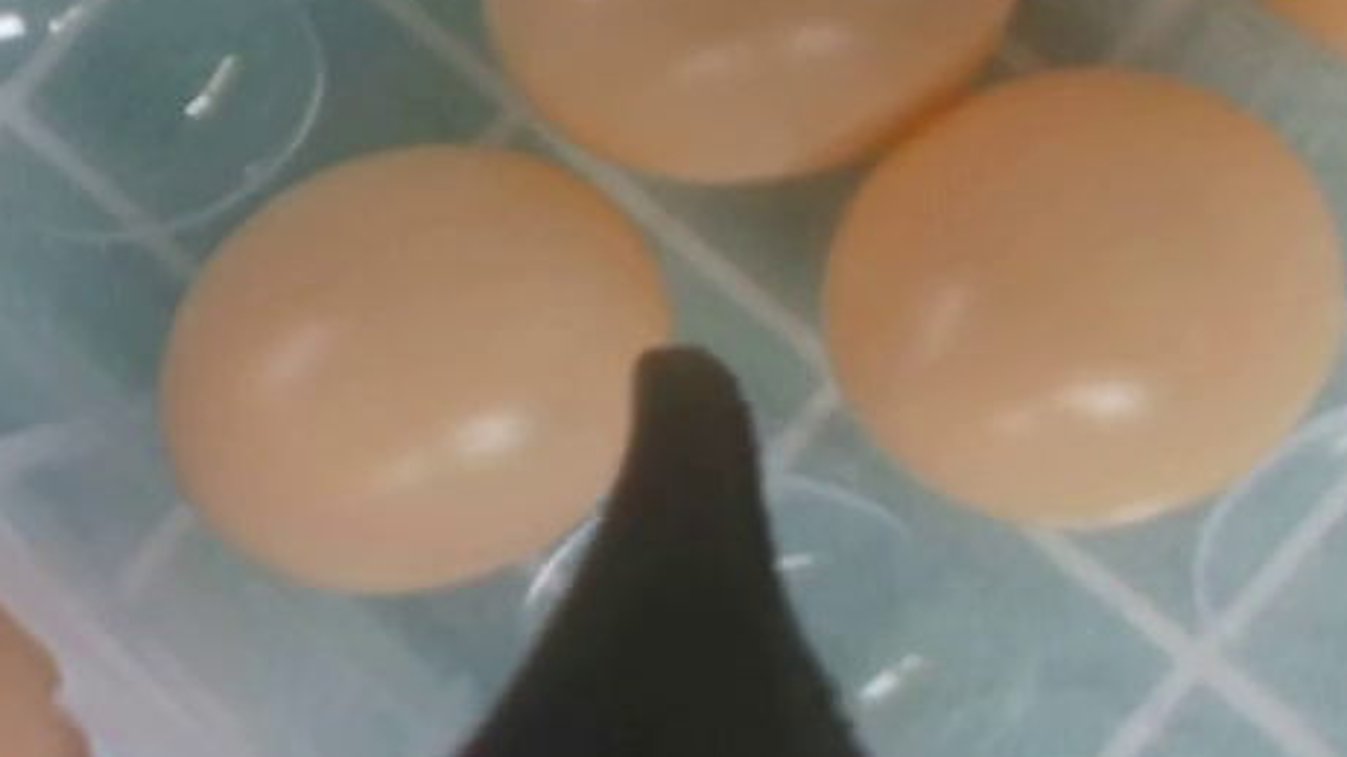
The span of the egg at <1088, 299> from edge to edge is 5 centimeters.
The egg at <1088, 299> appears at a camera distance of 16 centimeters.
